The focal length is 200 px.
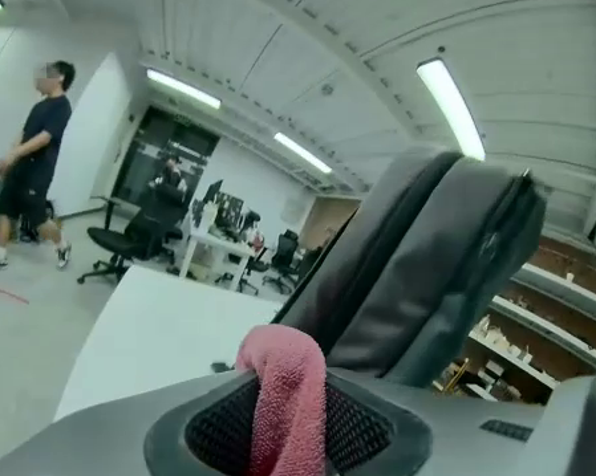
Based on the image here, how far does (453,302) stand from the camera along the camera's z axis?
0.10 meters

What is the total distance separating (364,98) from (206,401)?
9.498 ft

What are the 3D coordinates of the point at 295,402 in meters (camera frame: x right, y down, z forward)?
(0.000, 0.073, 0.072)

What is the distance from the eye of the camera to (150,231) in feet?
5.32

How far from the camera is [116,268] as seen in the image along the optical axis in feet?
4.79

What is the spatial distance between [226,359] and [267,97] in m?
3.60

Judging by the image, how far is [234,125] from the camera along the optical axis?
12.539 ft

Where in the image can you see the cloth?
[287,450]

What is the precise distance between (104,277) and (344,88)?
3320 mm

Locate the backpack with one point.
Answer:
[417, 263]

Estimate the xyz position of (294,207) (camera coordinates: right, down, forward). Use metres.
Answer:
(-0.105, -0.834, 5.492)

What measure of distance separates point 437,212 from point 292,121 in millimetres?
3871

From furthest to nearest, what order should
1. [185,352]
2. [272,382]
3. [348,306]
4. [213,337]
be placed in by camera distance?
[213,337], [185,352], [348,306], [272,382]

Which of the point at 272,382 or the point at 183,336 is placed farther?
the point at 183,336

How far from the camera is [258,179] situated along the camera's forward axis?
4.97 meters

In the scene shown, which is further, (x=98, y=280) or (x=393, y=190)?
(x=98, y=280)

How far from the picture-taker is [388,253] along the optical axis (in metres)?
0.14

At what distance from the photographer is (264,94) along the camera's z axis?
2.87 m

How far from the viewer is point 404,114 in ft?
6.72
